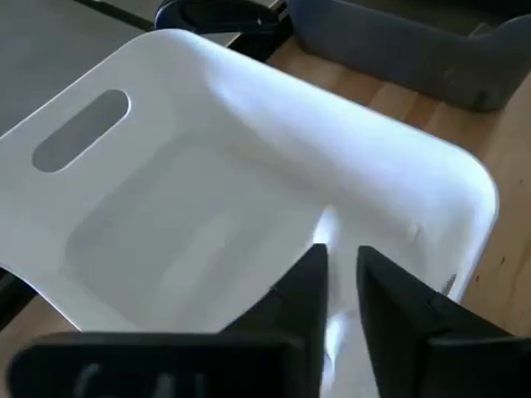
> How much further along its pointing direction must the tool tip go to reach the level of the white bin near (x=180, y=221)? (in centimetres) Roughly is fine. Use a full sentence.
The approach depth from the fingertips to the white bin near (x=180, y=221) is about 10 cm.
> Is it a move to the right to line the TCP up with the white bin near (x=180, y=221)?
no
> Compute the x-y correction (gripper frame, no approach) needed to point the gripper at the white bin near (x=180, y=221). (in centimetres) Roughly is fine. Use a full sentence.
To line the gripper up with the white bin near (x=180, y=221) in its own frame, it should move 9 cm left and 3 cm down.
